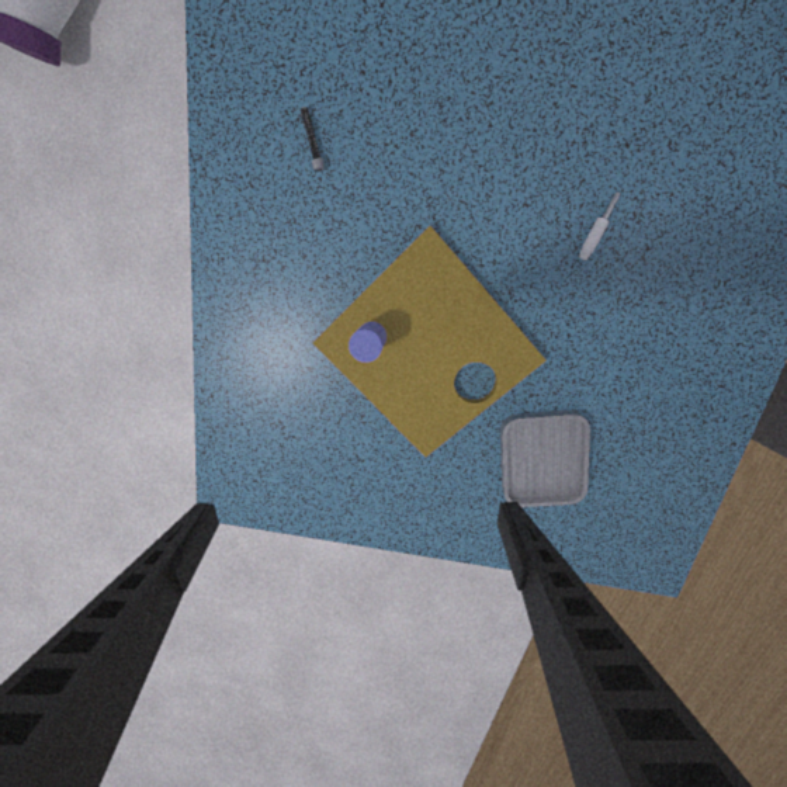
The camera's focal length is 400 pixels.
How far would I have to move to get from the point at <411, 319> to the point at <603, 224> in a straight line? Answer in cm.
14.3 cm

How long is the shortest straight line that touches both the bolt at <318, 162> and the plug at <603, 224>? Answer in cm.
18.4 cm

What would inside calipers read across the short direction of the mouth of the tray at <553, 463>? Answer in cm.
6.0 cm

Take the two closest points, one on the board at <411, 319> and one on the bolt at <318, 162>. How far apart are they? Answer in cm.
7.6 cm

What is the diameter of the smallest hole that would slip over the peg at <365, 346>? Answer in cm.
2.2 cm

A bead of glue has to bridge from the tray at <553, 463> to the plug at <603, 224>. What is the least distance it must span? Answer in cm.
11.3 cm

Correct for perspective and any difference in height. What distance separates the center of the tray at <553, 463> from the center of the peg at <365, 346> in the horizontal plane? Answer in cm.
17.1 cm

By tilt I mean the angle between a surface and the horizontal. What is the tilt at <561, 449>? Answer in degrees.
0°

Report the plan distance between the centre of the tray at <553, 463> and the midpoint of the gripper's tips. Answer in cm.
14.4 cm

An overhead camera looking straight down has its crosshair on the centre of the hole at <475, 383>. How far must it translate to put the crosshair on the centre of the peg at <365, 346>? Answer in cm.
8.6 cm

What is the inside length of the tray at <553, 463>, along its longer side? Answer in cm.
7.3 cm

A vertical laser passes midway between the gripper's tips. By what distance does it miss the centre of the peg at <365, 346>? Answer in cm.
2.7 cm

